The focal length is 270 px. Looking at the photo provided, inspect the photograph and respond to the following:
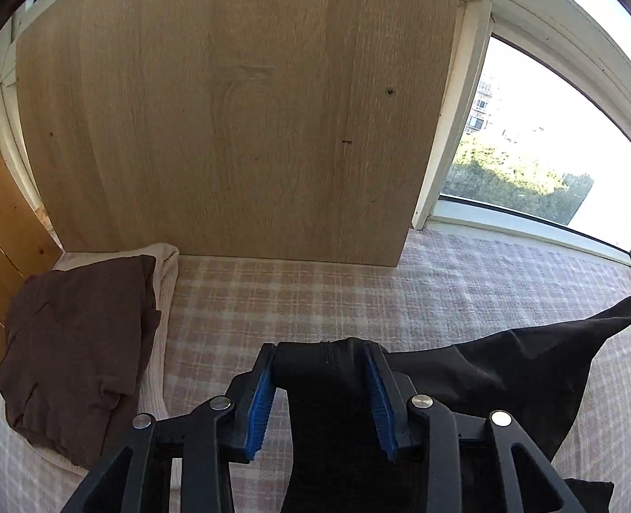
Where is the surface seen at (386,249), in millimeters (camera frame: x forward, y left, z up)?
(307, -83, 9)

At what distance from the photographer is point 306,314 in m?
0.283

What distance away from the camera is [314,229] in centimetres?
29.3

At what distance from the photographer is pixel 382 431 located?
68mm

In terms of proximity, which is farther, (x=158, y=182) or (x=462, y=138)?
(x=462, y=138)

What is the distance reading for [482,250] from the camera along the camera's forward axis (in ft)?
1.186

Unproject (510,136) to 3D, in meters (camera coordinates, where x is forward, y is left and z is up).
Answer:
(0.302, -0.292, 0.188)

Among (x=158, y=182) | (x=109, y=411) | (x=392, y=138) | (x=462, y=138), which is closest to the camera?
(x=109, y=411)

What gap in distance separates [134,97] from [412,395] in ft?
1.047

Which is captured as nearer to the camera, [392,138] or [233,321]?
[392,138]

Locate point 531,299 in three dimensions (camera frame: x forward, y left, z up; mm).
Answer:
(304, -320, -57)

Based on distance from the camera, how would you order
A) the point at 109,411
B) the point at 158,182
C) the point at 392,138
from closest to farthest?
the point at 109,411 → the point at 392,138 → the point at 158,182

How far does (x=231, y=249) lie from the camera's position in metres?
0.317

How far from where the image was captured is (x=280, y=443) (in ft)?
0.631

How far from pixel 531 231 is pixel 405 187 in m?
0.337

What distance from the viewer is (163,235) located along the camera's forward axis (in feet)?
1.001

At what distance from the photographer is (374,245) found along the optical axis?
12.00 inches

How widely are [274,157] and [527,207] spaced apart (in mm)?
454

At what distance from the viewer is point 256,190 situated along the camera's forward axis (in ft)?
0.867

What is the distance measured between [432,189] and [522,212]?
23.9 cm

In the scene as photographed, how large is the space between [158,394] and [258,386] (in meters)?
0.188

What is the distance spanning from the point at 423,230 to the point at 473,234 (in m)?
0.094

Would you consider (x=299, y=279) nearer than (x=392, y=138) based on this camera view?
No
